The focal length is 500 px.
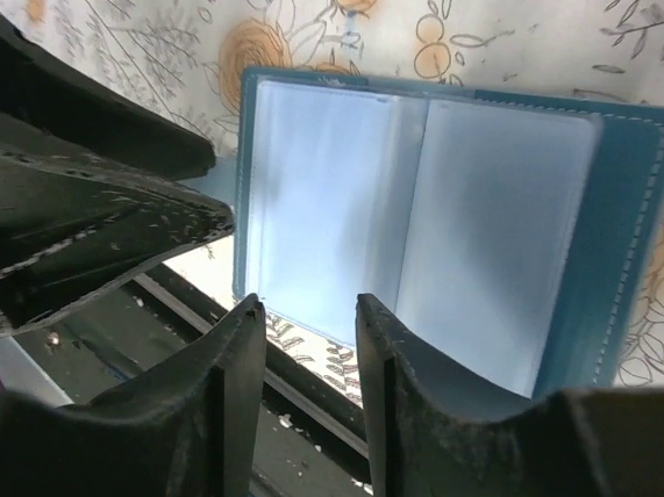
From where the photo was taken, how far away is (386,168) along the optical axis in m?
0.173

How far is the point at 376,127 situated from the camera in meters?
0.171

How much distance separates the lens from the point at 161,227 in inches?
6.59

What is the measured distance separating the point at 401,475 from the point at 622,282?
0.105 m

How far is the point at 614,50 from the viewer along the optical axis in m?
0.140

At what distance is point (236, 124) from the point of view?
0.722 ft

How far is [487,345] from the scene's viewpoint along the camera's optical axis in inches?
6.67

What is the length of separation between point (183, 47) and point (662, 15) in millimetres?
184

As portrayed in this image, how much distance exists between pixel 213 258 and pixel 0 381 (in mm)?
302

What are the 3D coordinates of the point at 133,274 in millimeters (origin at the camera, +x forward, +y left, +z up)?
(172, 69, -9)

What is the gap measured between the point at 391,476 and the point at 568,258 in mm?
95

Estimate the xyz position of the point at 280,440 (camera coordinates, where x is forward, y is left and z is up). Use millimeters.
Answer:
(248, 26, -95)

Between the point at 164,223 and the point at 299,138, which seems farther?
the point at 299,138

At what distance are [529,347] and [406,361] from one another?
8.5 centimetres

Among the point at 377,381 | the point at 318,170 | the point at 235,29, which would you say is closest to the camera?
the point at 377,381

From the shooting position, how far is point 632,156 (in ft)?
0.458

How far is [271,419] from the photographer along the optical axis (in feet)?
0.816

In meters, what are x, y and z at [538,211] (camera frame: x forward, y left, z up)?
(0.153, -0.062, 0.011)

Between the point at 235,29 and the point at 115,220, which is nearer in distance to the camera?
the point at 115,220

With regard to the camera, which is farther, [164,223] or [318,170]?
[318,170]

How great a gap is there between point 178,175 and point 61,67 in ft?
0.194

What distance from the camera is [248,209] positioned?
211 mm

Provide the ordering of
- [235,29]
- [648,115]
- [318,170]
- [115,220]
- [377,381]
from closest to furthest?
[377,381]
[648,115]
[115,220]
[318,170]
[235,29]
